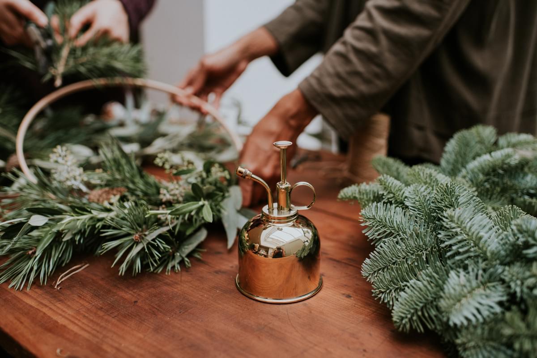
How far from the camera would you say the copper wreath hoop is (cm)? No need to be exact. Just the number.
82
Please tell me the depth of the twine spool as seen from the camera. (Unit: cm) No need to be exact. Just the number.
77
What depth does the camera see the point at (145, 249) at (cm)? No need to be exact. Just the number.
55
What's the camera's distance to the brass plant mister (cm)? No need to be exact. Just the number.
51
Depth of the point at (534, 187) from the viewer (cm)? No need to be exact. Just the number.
58
